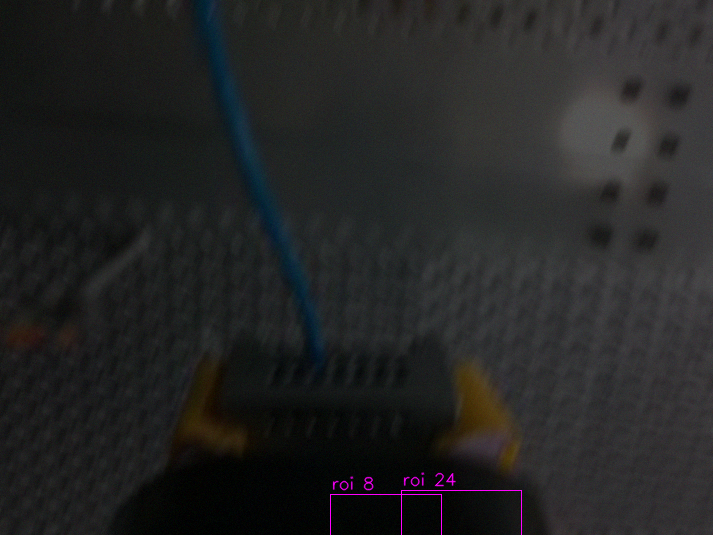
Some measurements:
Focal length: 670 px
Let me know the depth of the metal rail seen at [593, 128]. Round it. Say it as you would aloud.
Forty-three centimetres.

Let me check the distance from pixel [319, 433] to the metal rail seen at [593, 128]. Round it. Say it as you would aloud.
Thirty-six centimetres.

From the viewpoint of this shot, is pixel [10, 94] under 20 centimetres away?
No.

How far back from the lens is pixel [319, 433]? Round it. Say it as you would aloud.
Thirteen centimetres.

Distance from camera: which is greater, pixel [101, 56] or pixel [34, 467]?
Pixel [34, 467].

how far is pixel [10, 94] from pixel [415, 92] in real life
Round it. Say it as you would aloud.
Twenty-five centimetres.

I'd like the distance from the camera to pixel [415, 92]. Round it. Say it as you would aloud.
Forty-two centimetres.

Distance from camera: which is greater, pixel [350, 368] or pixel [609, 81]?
Pixel [609, 81].

